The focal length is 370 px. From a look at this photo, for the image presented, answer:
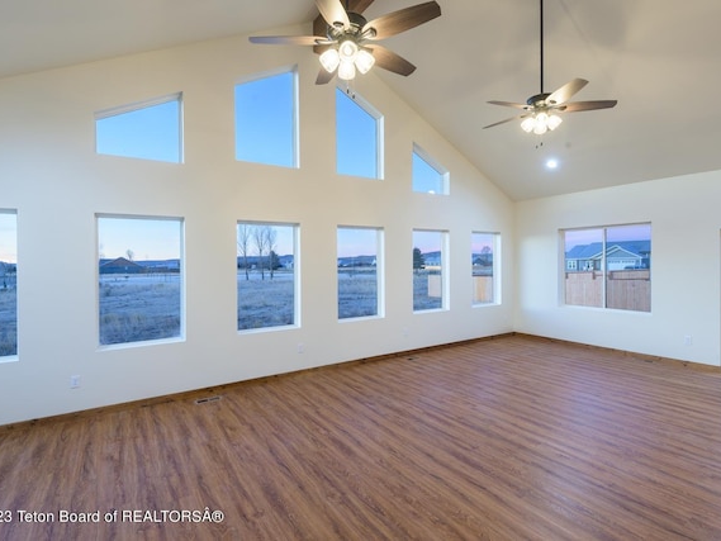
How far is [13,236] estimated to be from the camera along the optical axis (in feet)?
11.9

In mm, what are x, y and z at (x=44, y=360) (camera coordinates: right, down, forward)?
(-3032, 865, 3608)

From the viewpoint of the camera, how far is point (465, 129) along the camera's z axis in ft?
19.8

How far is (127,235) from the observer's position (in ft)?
13.7

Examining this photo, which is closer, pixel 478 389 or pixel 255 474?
pixel 255 474

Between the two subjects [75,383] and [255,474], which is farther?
[75,383]

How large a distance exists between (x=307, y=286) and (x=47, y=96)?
332 cm

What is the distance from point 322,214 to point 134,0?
291 cm

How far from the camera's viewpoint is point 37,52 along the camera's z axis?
322 cm

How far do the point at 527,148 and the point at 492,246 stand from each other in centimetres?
218

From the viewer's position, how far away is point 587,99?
14.7ft

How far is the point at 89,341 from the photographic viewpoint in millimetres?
3799

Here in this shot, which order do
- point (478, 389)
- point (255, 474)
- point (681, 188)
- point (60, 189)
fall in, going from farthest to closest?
point (681, 188), point (478, 389), point (60, 189), point (255, 474)

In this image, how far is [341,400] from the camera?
162 inches

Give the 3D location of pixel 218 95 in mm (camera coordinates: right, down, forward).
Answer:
(-1709, -2114, 4478)

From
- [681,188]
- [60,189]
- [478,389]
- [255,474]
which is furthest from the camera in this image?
[681,188]

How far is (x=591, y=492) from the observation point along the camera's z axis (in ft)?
7.88

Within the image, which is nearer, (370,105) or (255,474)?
(255,474)

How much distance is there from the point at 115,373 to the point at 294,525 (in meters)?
2.81

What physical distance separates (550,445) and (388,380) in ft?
7.05

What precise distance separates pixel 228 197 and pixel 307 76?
2048mm

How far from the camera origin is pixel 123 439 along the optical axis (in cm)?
329

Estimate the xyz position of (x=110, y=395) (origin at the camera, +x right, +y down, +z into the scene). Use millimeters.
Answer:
(-2589, 1302, 3879)
